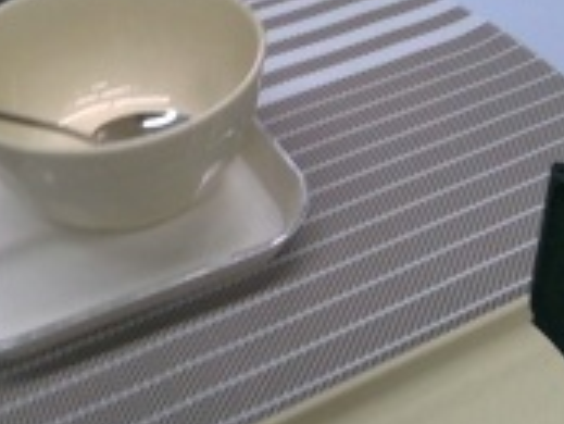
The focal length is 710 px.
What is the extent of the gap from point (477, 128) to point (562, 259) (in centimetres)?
24.6

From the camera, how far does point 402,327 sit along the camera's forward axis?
10.06 inches

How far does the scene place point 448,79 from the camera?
359mm

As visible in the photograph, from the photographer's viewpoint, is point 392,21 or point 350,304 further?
point 392,21

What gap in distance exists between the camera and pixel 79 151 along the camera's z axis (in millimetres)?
216

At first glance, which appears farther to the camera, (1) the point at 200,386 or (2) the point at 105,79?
(2) the point at 105,79

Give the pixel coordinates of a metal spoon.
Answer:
[135,125]

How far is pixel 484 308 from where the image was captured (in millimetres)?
263

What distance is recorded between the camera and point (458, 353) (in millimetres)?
240

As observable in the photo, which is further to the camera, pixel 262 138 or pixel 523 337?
pixel 262 138

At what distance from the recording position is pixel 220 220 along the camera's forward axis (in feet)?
0.942

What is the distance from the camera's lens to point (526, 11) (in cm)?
40.3

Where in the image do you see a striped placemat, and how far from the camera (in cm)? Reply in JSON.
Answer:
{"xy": [441, 128], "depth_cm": 33.2}

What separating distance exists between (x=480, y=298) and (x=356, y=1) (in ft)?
0.694

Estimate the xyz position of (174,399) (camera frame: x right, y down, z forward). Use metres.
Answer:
(-0.036, 0.061, 0.233)

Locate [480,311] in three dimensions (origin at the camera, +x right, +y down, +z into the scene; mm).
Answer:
(68, 34, 261)

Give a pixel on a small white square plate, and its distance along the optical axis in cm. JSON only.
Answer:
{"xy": [148, 262], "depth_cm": 27.1}

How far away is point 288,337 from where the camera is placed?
25.1 centimetres

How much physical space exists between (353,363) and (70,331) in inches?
3.82

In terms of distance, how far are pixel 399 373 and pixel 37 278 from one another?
0.446ft

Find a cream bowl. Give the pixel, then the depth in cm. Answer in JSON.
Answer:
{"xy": [105, 79], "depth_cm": 31.0}
